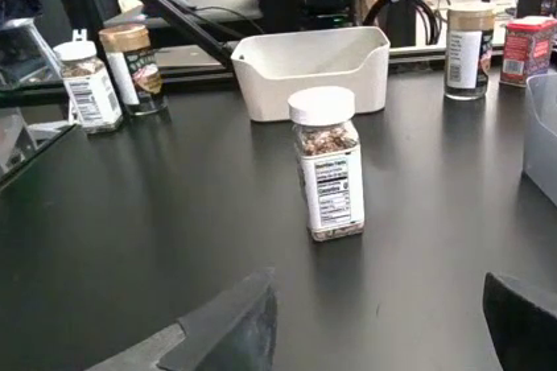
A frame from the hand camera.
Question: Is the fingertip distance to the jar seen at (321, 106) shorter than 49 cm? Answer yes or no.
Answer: yes

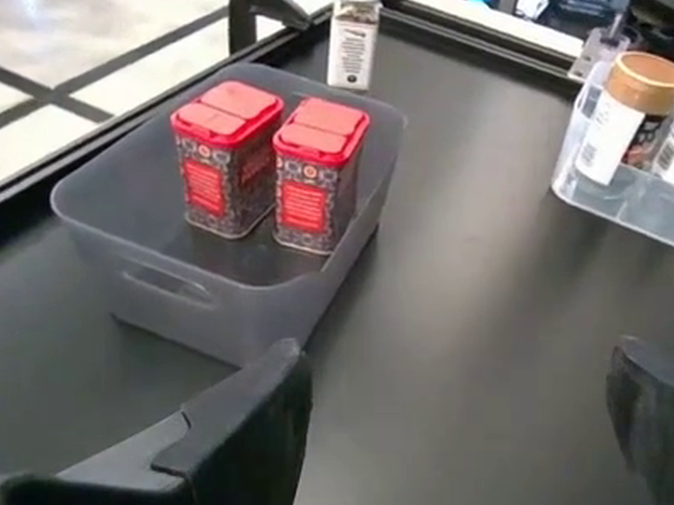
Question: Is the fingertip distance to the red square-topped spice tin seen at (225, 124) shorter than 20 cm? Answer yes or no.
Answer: no

